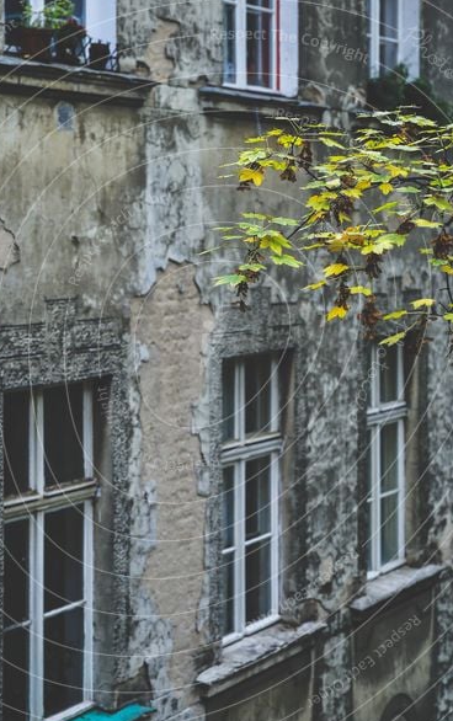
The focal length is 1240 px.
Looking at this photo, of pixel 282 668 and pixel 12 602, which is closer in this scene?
pixel 12 602

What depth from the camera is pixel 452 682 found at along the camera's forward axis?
1199 centimetres

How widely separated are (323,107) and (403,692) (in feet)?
17.2

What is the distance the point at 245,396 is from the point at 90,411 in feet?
5.71

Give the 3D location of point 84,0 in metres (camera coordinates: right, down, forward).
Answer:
(-0.88, -2.22, 7.65)

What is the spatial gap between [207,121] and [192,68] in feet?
1.21

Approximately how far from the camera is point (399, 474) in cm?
1123

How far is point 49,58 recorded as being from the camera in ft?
23.6

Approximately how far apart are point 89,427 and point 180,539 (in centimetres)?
113

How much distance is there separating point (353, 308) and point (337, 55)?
2015mm

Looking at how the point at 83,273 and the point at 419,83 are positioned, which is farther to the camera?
the point at 419,83

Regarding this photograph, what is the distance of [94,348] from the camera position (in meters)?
7.49

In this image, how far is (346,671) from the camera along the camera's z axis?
10212mm

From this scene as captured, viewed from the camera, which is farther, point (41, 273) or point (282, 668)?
point (282, 668)

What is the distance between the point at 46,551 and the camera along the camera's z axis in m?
7.48

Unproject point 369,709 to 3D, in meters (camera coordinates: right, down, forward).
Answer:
(1.23, 2.98, 10.56)

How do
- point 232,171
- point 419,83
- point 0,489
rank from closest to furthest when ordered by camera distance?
point 0,489 < point 232,171 < point 419,83

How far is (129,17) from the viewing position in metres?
7.75

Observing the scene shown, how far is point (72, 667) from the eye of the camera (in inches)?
303

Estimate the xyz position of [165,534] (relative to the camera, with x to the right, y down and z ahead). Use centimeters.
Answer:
(-40, 115, 816)

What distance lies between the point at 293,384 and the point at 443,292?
2735 mm

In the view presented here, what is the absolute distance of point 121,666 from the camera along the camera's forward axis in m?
7.85

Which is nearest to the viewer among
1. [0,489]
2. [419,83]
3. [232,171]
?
[0,489]
